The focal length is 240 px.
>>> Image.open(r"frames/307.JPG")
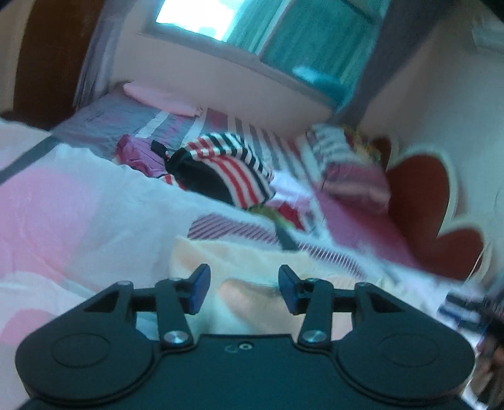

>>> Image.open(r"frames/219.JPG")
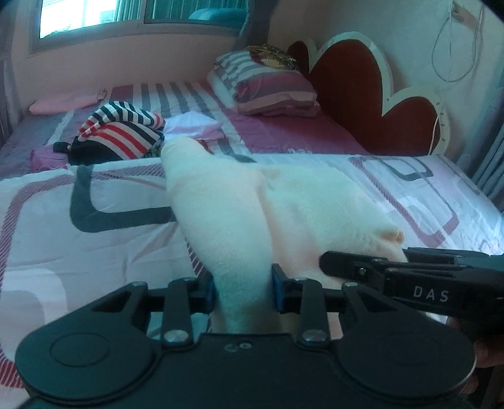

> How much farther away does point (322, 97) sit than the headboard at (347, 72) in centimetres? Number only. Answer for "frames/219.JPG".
23.4
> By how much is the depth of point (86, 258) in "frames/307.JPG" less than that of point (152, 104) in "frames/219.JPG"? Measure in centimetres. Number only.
93.2
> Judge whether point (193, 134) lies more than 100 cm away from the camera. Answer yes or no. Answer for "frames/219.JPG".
no
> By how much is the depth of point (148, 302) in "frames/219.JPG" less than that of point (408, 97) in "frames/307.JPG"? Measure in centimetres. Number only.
137.1
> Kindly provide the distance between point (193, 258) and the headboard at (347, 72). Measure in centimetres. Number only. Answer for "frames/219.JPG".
142.3
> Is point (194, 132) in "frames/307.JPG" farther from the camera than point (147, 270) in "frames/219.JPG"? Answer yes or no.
yes
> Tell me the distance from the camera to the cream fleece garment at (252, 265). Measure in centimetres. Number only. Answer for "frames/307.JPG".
22.2
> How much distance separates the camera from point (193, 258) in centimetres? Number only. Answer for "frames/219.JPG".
20.0
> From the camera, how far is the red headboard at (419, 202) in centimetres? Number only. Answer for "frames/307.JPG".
118.6
